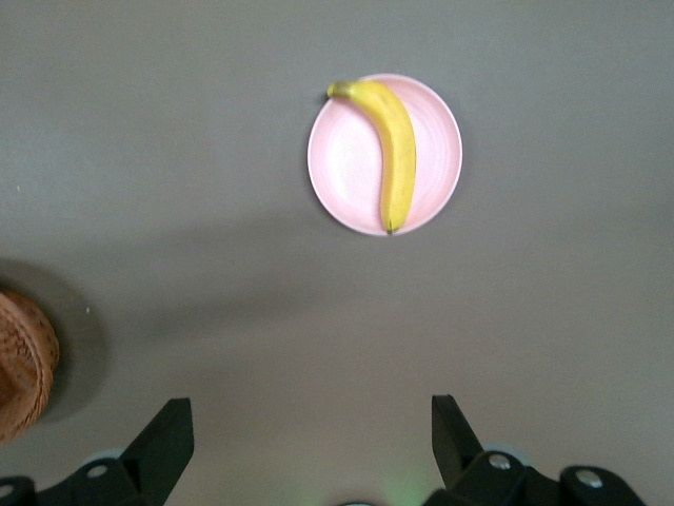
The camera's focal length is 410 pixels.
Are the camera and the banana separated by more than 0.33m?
yes

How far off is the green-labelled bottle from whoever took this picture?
no green-labelled bottle in view

